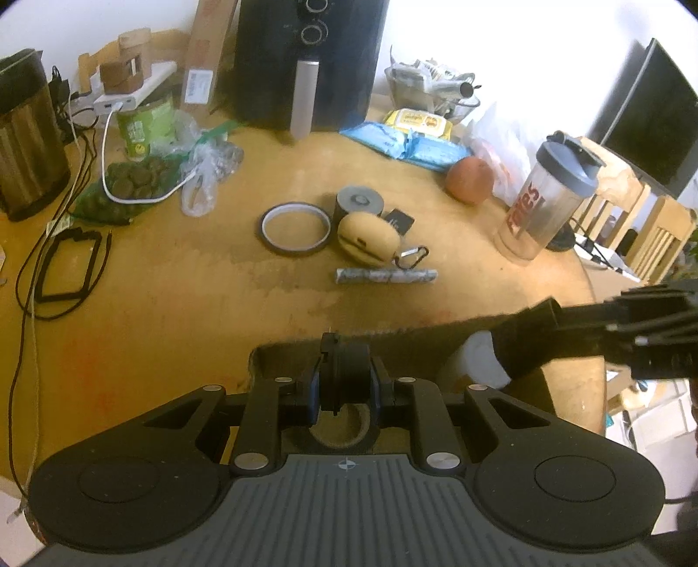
Operator: The spot at column 337, row 339 is how far from the camera? Answer in inches. A rough figure will do.
Robot: 6 inches.
Operator: The spot at column 254, row 407 is less than 1.6 inches from camera, true? (Y/N)
Robot: N.
Operator: How long would a straight line from the spot at column 554, row 56 to the spot at column 527, row 374 be? Answer in inches. A rough figure will do.
Robot: 40 inches.
Operator: The spot at column 554, row 56 vs the spot at column 527, row 374: is the first one farther from the camera? (Y/N)
Robot: Y.
Operator: which of the spot at column 472, row 135 and the spot at column 106, row 80 does the camera see from farther away
Robot: The spot at column 472, row 135.
Operator: Let me check the distance from the spot at column 106, row 80 to the spot at column 374, row 212. Answer in inches. A rough figure will do.
Robot: 16 inches.
Operator: Is the spot at column 374, row 212 out past 30 inches from the camera? (Y/N)
Robot: N.
